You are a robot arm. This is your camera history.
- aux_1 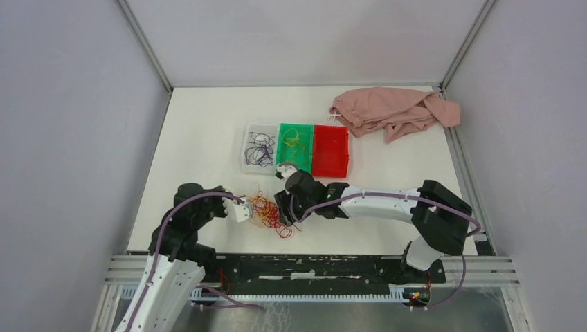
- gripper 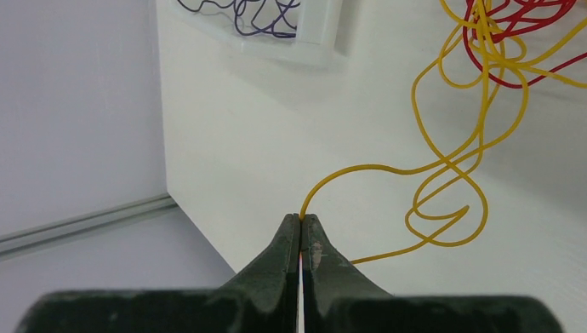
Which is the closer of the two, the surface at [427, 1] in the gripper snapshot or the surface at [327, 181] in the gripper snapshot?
The surface at [427, 1] in the gripper snapshot
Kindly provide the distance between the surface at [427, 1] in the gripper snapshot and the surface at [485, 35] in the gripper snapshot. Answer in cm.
5.0cm
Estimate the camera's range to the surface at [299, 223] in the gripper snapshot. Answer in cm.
12.6cm
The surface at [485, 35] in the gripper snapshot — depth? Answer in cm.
19.7cm
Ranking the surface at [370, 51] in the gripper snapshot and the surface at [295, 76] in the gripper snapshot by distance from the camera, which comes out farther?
The surface at [295, 76] in the gripper snapshot
